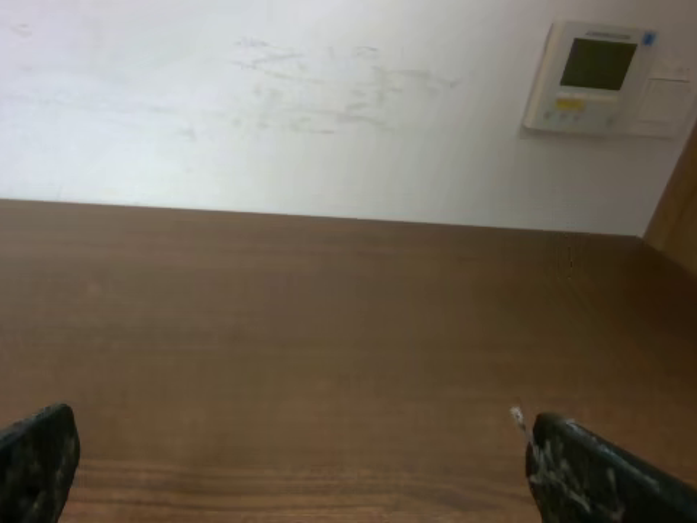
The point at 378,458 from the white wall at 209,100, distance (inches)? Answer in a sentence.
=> The real-world distance between the point at 378,458 and the white wall at 209,100 is approximately 17.5 in.
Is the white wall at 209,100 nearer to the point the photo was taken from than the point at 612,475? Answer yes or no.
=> No.
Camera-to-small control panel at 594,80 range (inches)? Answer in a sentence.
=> Relative to the camera, the small control panel at 594,80 sits at a depth of 24.7 in.
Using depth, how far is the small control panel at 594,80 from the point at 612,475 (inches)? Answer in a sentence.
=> The actual distance between the small control panel at 594,80 and the point at 612,475 is close to 26.5 in.
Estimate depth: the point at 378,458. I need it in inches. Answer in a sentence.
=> The picture puts the point at 378,458 at a depth of 12.0 in.
